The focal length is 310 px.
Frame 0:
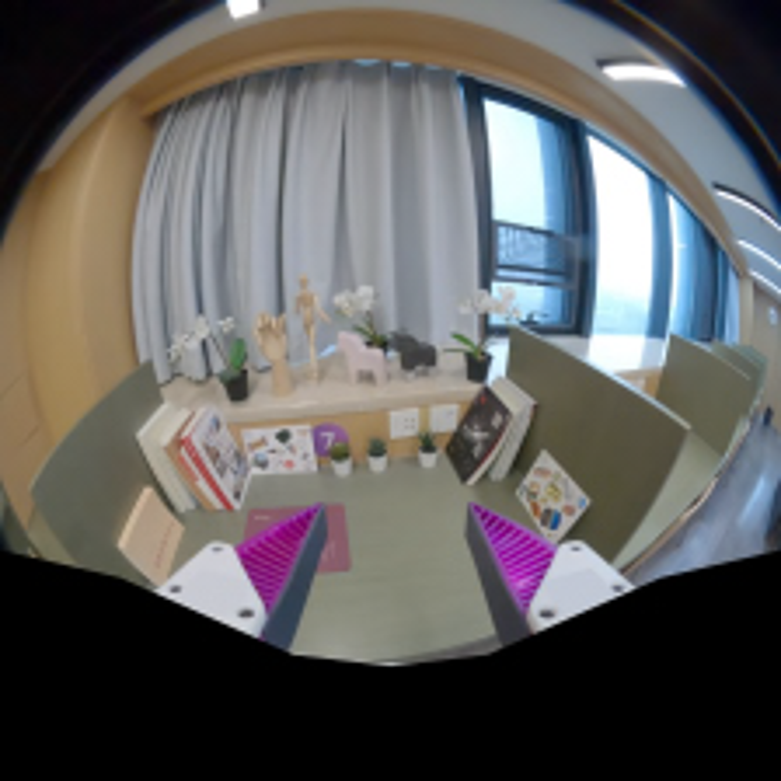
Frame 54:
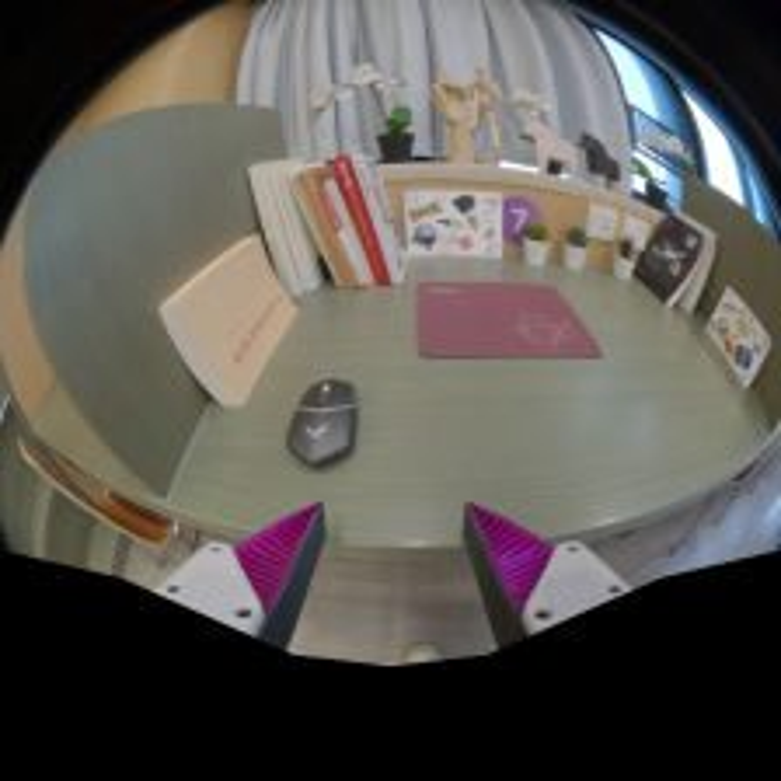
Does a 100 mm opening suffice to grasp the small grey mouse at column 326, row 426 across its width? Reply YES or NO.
YES
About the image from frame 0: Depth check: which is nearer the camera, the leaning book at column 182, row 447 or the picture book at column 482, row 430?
The leaning book
